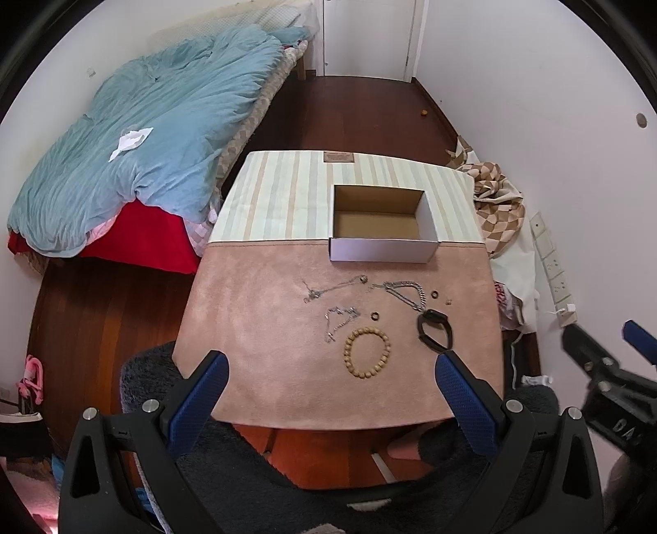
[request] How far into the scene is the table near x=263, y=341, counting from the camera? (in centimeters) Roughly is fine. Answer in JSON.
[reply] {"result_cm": 38}
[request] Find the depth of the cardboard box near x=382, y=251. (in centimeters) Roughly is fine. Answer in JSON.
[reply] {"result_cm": 41}
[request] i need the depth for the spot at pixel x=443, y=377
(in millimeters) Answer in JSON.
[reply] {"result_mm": 99}
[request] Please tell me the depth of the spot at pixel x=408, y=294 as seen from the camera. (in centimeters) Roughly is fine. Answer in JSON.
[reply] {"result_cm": 42}
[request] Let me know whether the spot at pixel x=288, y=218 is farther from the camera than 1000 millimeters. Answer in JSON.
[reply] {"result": false}
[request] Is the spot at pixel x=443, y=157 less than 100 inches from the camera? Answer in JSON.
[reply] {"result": true}
